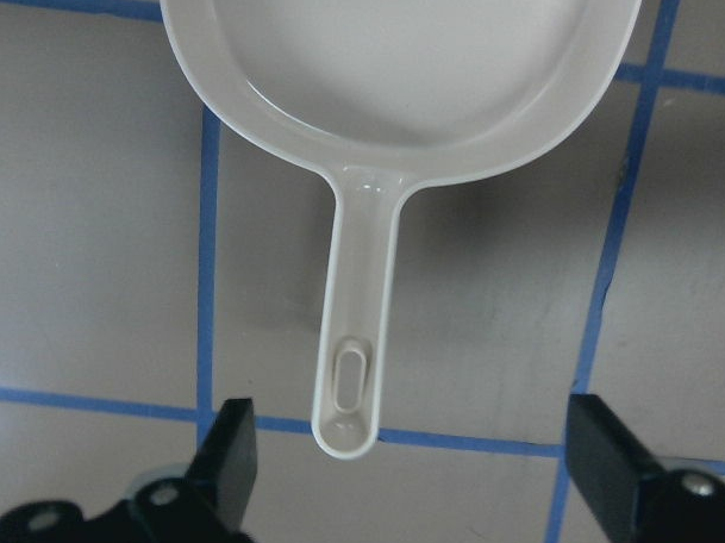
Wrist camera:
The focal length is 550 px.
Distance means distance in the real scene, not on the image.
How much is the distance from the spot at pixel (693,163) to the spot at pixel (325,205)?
About 0.208 metres
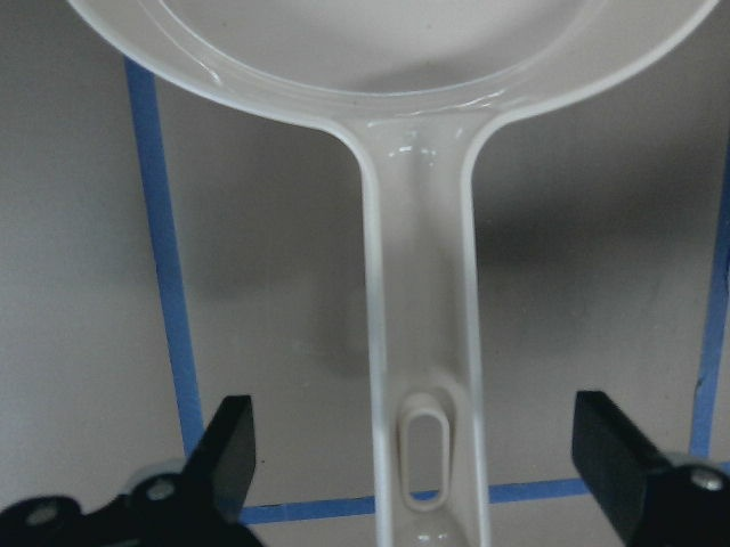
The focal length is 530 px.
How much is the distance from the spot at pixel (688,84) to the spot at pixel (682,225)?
About 0.058 metres
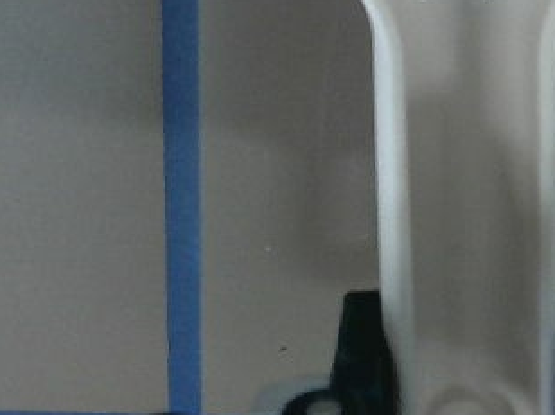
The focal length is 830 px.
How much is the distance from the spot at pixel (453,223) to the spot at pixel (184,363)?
About 0.134 metres
